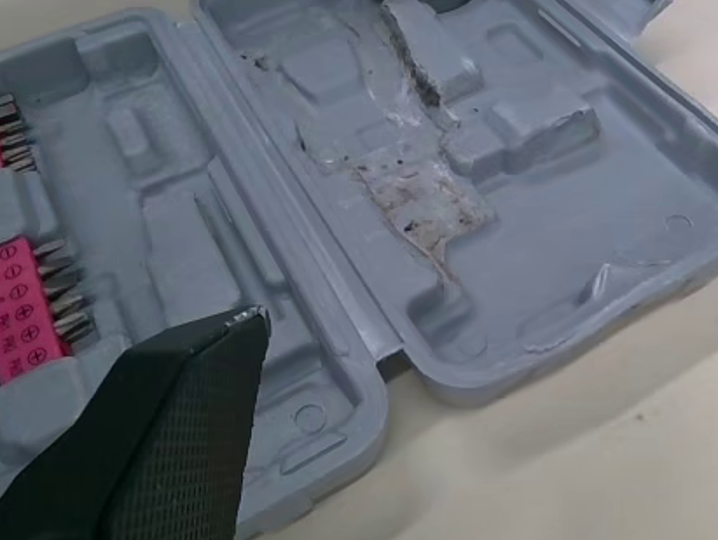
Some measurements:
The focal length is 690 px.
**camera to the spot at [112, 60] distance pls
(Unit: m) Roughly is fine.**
0.26 m.

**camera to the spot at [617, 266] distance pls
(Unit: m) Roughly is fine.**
0.19 m.

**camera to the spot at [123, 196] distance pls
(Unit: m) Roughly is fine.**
0.23 m.

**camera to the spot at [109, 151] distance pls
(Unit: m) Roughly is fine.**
0.24 m.

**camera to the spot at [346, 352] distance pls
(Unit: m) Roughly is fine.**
0.17 m.

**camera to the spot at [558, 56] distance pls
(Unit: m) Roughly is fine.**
0.24 m.

